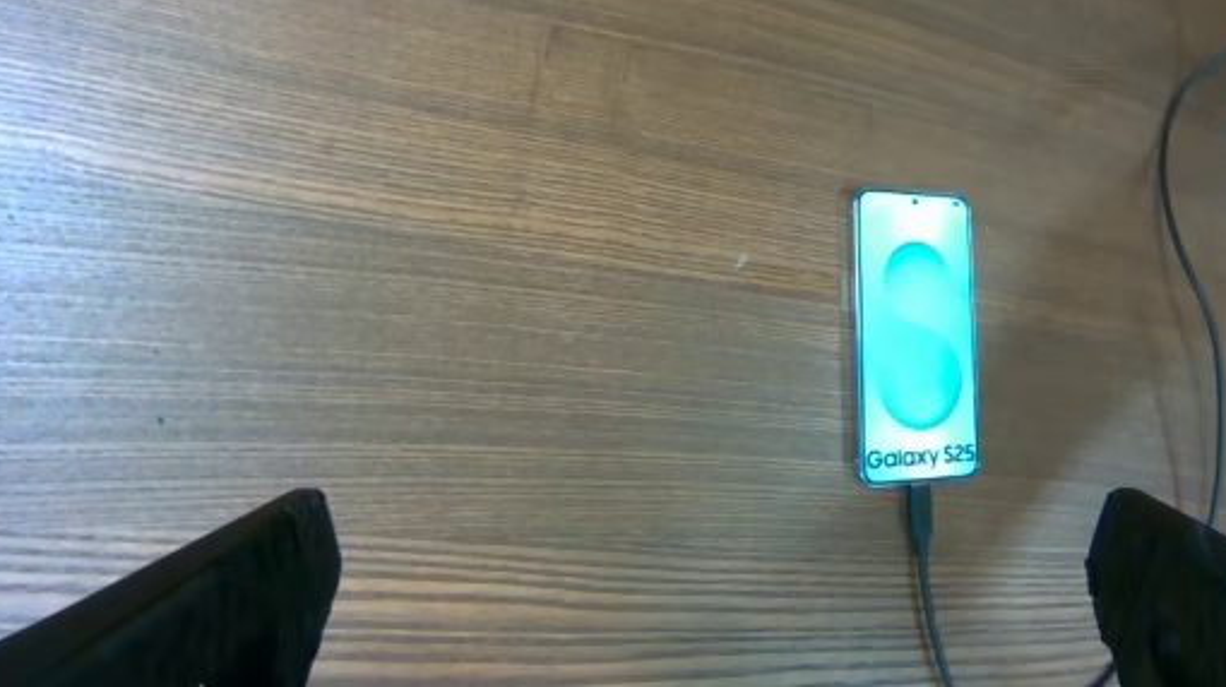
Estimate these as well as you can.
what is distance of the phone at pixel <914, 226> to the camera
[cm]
39.8
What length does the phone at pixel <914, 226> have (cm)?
14.4
